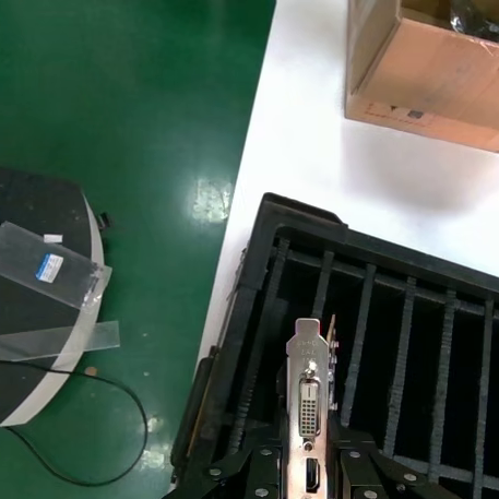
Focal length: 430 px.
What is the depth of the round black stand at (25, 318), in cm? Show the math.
Real size ~ 52.1 cm
Edge pixels: (25, 173), (25, 423)
Size in pixels = 423 - 173 = 250 px
Depth = focal length * real size / size in pixels = 430 * 52.1 / 250 = 89.6 cm
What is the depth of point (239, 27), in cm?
150.3
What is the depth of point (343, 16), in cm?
64.3
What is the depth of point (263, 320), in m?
0.35
